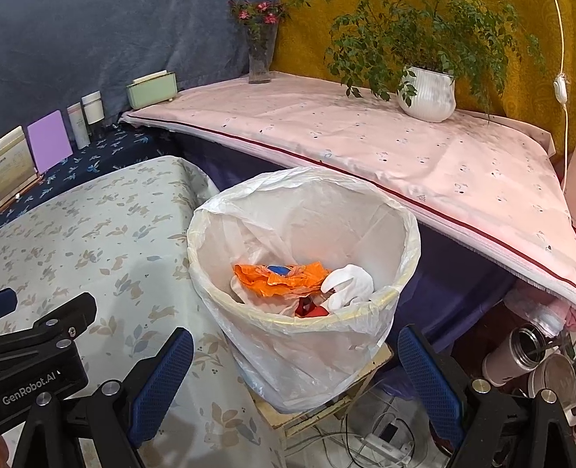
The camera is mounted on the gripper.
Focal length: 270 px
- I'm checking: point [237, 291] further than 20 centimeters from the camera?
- Yes.
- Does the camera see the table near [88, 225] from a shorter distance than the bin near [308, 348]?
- No.
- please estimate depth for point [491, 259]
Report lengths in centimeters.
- Around 24.9 centimeters.
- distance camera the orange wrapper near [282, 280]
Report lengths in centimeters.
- Approximately 35.3 centimeters.
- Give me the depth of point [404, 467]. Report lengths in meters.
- 0.561 meters from the camera.
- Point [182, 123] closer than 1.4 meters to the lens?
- Yes.
